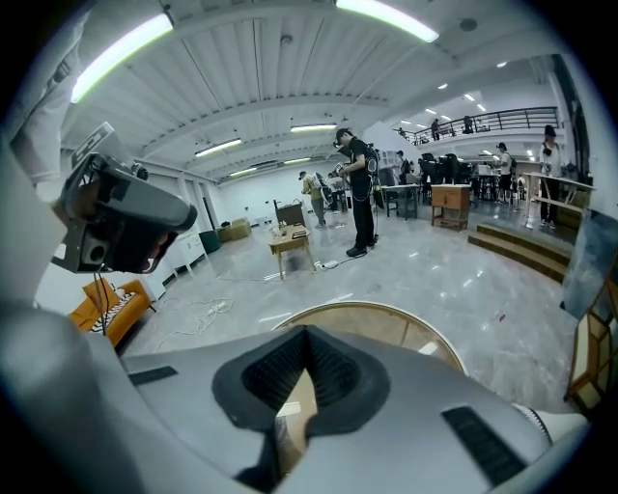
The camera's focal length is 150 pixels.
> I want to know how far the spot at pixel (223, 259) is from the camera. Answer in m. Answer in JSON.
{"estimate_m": 2.96}
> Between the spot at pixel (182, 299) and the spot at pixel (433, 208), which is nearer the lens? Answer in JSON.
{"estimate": "spot at pixel (182, 299)"}
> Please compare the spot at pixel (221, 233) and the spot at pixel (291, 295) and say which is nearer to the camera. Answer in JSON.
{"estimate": "spot at pixel (291, 295)"}
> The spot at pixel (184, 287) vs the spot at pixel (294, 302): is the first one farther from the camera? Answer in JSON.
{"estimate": true}
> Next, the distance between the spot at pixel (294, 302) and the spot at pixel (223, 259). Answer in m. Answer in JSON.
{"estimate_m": 2.46}
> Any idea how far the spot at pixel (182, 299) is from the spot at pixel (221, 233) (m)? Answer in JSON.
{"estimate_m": 3.61}
